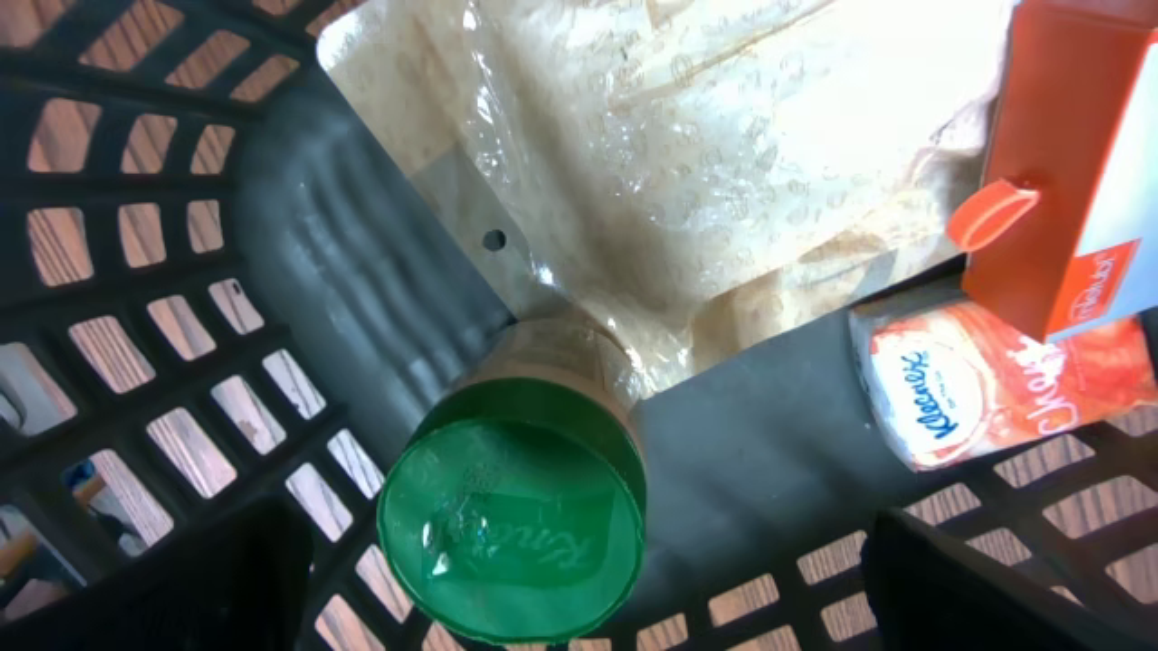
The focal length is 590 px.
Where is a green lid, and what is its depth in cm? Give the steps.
Position in the image: (512, 494)
Opposite edges: (379, 510), (643, 510)
Size in the image = 643 - 379 = 264 px
True size ~ 6.4 cm
Depth = focal length * true size / size in the image = 590 * 6.4 / 264 = 14.3 cm
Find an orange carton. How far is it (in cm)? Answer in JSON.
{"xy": [1055, 226], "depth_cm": 13.5}
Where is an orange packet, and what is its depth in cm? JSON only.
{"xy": [979, 389], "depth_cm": 17.4}
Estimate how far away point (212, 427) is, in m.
0.167
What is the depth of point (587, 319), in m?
0.200
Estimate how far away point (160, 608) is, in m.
0.066
